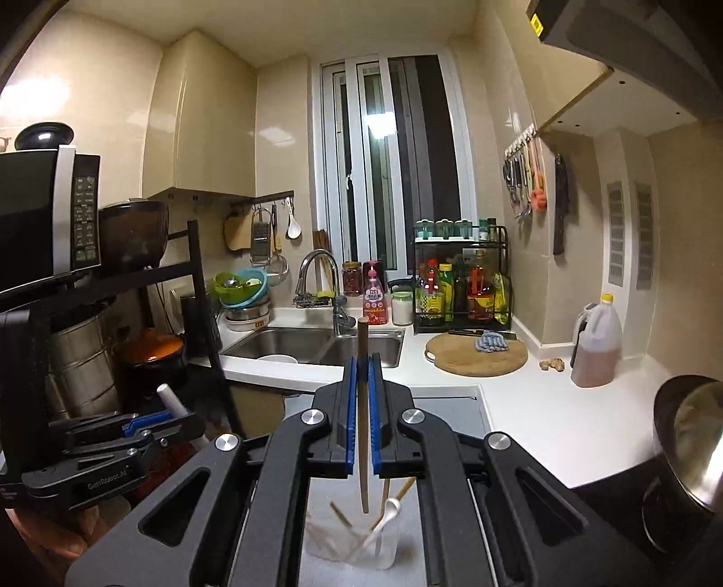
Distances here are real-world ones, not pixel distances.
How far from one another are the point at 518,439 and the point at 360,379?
1.686 ft

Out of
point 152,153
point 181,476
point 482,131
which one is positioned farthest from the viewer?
point 482,131

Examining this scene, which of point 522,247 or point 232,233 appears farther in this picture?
point 232,233

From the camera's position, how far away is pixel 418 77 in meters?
1.08

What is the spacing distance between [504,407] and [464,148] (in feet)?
3.66

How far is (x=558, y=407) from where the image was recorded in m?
0.49

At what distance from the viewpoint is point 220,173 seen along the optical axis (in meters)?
1.01

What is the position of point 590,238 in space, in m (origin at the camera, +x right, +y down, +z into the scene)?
(0.683, -0.169, 0.600)

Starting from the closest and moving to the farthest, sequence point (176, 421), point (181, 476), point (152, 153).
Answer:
point (181, 476), point (176, 421), point (152, 153)

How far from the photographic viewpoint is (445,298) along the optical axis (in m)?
1.07

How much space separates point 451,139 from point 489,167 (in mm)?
236

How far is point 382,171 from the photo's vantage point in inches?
49.53

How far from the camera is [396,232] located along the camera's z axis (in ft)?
4.24

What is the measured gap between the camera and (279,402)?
0.82 meters

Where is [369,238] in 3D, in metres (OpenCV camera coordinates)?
(0.041, -0.279, 1.347)

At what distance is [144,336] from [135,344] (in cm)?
4.3

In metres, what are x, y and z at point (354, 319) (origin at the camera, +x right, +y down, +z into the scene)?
(-0.027, 0.100, 1.144)

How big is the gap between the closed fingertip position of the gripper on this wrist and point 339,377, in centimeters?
68.6

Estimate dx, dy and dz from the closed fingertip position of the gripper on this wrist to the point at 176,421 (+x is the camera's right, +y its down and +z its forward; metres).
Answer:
(-0.125, 0.048, 0.011)

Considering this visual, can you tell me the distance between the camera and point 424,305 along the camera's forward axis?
1072mm

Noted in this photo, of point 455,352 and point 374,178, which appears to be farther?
point 374,178

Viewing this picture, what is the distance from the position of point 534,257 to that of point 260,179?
1.29 metres

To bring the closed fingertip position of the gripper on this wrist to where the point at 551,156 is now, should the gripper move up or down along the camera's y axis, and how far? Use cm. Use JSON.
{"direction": "up", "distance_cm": 43.6}

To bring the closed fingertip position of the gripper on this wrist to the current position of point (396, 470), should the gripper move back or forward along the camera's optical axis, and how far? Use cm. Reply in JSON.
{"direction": "back", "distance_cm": 6.4}

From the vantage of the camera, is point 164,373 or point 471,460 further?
point 164,373

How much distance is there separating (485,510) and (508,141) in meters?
1.17

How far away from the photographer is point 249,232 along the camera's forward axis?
1.33 meters
